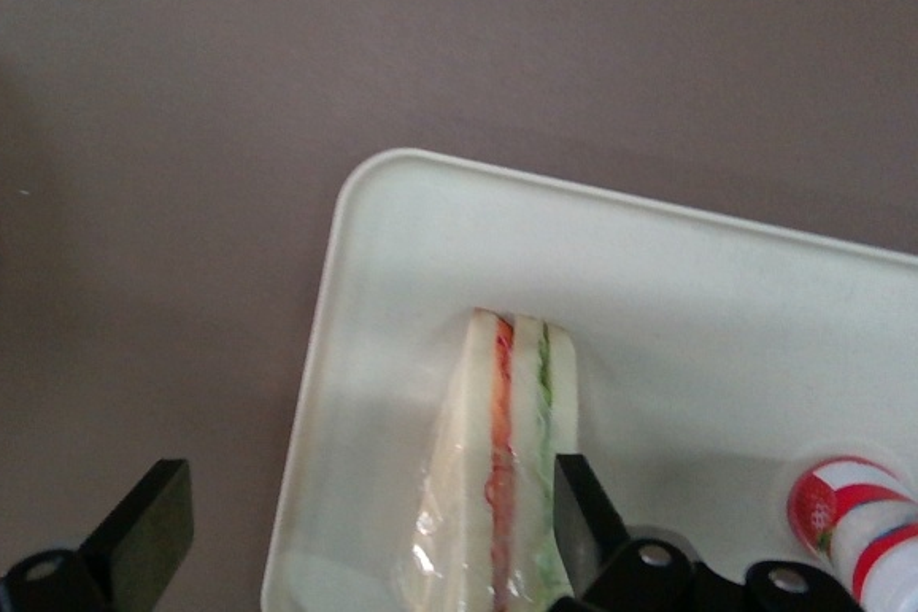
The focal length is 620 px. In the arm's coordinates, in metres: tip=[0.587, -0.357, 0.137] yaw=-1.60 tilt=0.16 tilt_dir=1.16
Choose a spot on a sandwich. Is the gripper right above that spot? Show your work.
Sandwich: pixel (507, 484)
Where the gripper would land: (428, 318)
Error right in the image ~ 0.037 m
Error up in the image ~ -0.048 m
Image right, in the arm's axes = (cos(yaw), sin(yaw)) = (cos(-1.60), sin(-1.60)) = (-0.029, -1.000)
Image up, in the arm's axes = (-sin(yaw), cos(yaw)) = (1.000, -0.029)
Move = error right * image right + error up * image up = 0.037 * (-0.029, -1.000) + (-0.048) * (1.000, -0.029) = (-0.049, -0.036) m
Goal = tip + move = (0.587, -0.357) + (-0.049, -0.036) = (0.538, -0.393) m
Length of the move = sqrt((-0.049)**2 + (-0.036)**2) = 0.061 m
Lined up (within 0.02 m)? 0.061 >= 0.02, so no
